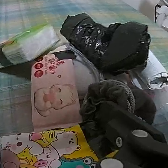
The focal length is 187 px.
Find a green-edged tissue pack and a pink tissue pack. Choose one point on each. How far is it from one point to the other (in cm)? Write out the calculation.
Green-edged tissue pack: at (28, 45), depth ≈ 16.8 cm
Pink tissue pack: at (54, 90), depth ≈ 15.9 cm
Offset across the image ≈ 5.0 cm
Depth offset = 16.8 − 15.9 = 0.9 cm
Distance = √(offset across the image² + depth offset²) = √(5.0² + 0.9²) = 5.1 cm
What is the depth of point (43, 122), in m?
0.15
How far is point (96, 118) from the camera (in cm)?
13.0
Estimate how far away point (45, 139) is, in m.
0.12
